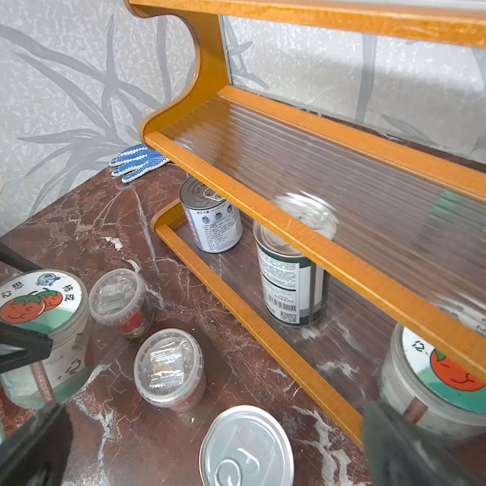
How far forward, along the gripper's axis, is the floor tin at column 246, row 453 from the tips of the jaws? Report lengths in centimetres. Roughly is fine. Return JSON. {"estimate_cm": 9}
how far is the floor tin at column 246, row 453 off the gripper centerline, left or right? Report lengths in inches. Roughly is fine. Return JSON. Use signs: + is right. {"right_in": 1}
